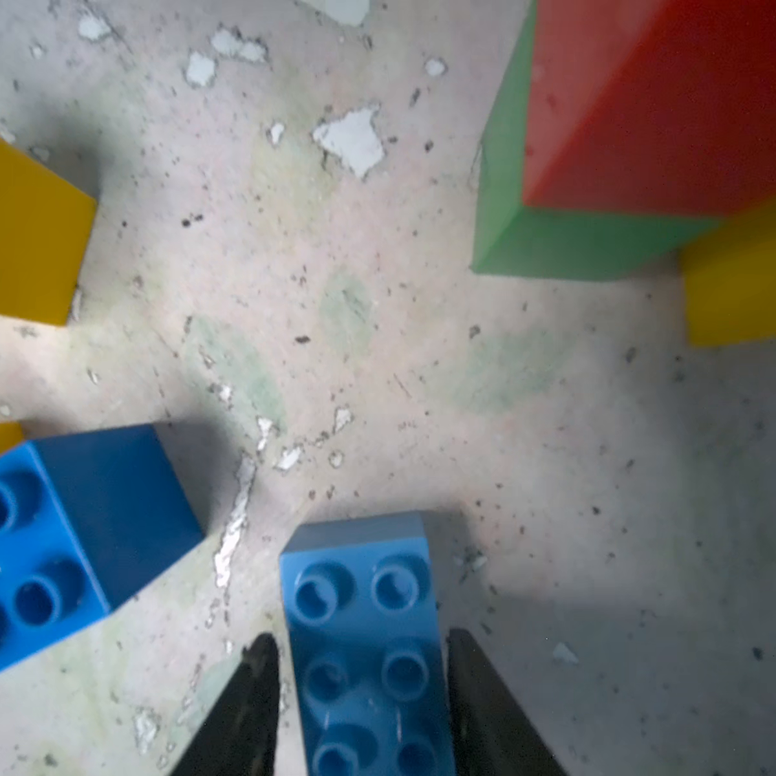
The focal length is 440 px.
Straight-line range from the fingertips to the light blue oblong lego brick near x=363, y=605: 1.6 cm.
